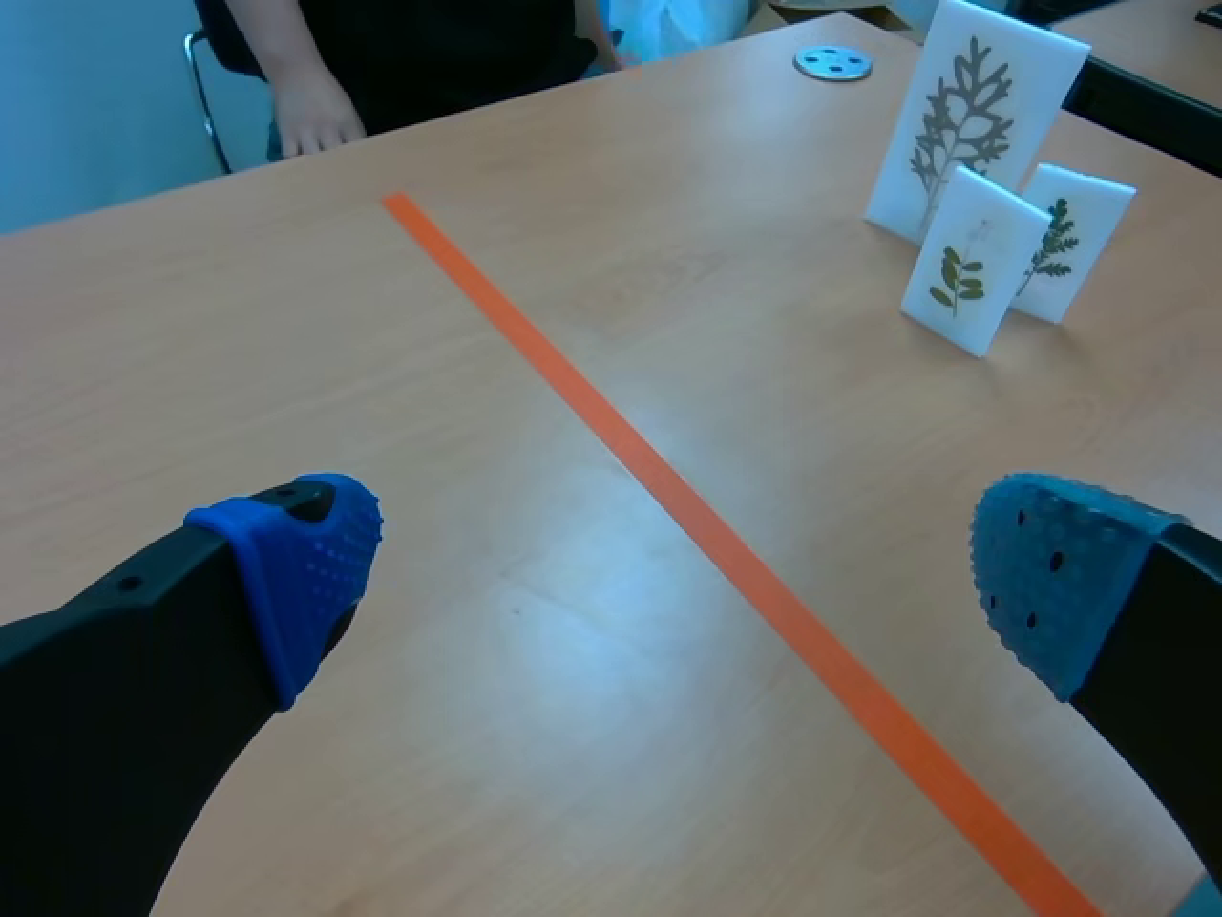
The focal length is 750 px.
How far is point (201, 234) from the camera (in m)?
0.519
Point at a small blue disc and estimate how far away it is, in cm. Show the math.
Position in the image: (835, 63)
Endpoints: (795, 63), (871, 63)
Span in pixels = 871 - 795 = 76 px
Real span ≈ 7.7 cm
Distance from the camera = focal length * real span / span in pixels = 750 * 7.7 / 76 = 76.0 cm
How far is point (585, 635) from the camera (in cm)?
33.6
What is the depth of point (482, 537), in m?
0.367
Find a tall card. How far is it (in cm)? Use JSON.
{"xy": [974, 115], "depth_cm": 47.3}
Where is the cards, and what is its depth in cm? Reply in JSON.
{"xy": [972, 268], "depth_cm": 44.2}
